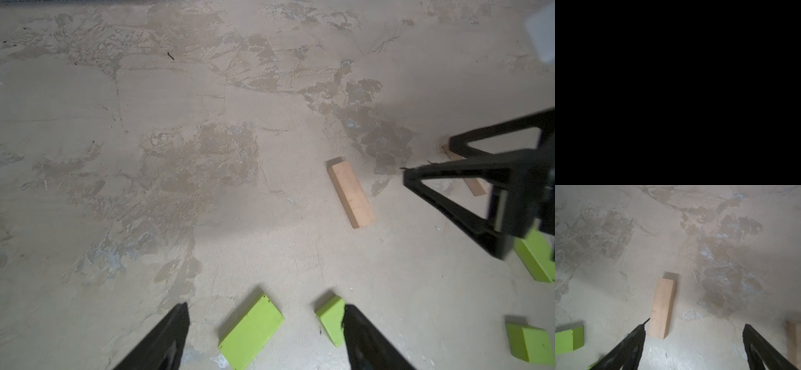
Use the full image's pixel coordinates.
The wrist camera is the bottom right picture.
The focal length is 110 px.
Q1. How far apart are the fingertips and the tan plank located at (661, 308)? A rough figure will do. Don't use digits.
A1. Seventy-seven millimetres

